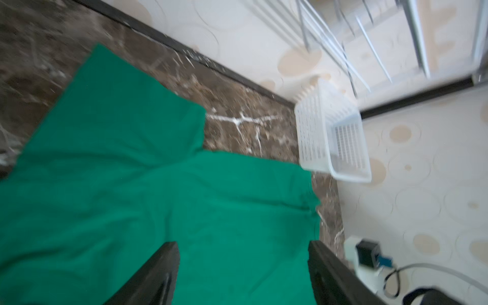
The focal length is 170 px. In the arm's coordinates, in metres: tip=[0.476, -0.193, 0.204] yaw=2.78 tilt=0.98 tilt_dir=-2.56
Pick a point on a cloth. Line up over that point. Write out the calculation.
Cloth: pixel (116, 184)
Going straight down, the gripper lands at: (150, 221)
Offset right in the image ≈ -0.045 m
Offset up in the image ≈ 0.044 m
Image right, in the arm's axes = (cos(yaw), sin(yaw)) = (cos(2.78), sin(2.78)) = (-0.935, 0.354)
Image up, in the arm's axes = (-sin(yaw), cos(yaw)) = (-0.354, -0.935)
Move = offset right · image right + offset up · image up = -0.045 · (-0.935, 0.354) + 0.044 · (-0.354, -0.935) = (0.026, -0.057) m
Target = tip + move = (0.476, -0.193) + (0.026, -0.057) = (0.502, -0.250) m
Distance to move = √(0.026² + (-0.057)²) = 0.063 m
Already lined up (within 0.02 m)? 0.063 ≥ 0.02, so no
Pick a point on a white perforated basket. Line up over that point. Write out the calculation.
White perforated basket: pixel (324, 138)
Going straight down, the gripper lands at: (150, 221)
Offset right in the image ≈ 0.343 m
Offset up in the image ≈ 0.166 m
Image right, in the arm's axes = (cos(yaw), sin(yaw)) = (cos(2.78), sin(2.78)) = (-0.935, 0.354)
Image up, in the arm's axes = (-sin(yaw), cos(yaw)) = (-0.354, -0.935)
Move = offset right · image right + offset up · image up = 0.343 · (-0.935, 0.354) + 0.166 · (-0.354, -0.935) = (-0.379, -0.034) m
Target = tip + move = (0.476, -0.193) + (-0.379, -0.034) = (0.097, -0.227) m
Distance to move = √((-0.379)² + (-0.034)²) = 0.381 m
Already lined up (within 0.02 m)? 0.381 ≥ 0.02, so no
